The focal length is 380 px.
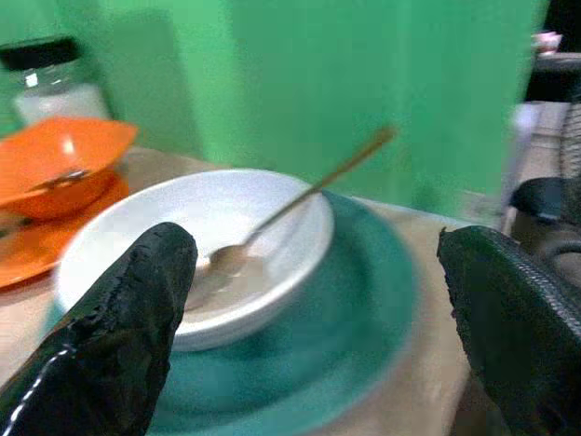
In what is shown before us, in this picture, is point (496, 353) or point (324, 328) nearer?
point (496, 353)

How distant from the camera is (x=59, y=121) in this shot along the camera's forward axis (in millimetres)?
458

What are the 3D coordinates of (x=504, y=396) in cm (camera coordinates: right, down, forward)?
(4.1, 3.4, 7.2)

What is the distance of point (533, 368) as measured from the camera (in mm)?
65

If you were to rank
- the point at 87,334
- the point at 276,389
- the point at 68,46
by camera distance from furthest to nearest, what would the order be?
the point at 68,46 → the point at 276,389 → the point at 87,334

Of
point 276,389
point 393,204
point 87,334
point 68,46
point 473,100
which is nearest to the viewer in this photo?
point 87,334

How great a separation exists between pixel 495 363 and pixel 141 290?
70 millimetres

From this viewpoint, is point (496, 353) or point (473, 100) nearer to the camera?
point (496, 353)

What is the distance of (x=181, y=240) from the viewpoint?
93 millimetres

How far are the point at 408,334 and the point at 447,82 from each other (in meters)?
0.17

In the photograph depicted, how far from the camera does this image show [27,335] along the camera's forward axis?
256mm

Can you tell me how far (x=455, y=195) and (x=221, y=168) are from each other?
0.27 metres

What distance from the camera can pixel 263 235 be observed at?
0.869 ft

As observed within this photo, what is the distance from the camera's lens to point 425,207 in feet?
1.05

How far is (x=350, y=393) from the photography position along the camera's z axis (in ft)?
0.56

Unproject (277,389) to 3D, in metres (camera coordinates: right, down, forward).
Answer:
(-0.006, 0.085, 0.188)

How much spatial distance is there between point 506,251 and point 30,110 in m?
0.58

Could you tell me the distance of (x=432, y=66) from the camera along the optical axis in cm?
26.2

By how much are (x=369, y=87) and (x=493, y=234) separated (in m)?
0.24

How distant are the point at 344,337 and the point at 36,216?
31.8 centimetres

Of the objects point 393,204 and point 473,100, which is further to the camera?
point 393,204

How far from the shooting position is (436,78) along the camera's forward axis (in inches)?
10.40

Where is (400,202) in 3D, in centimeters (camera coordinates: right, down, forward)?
(9.7, -1.4, 33.2)
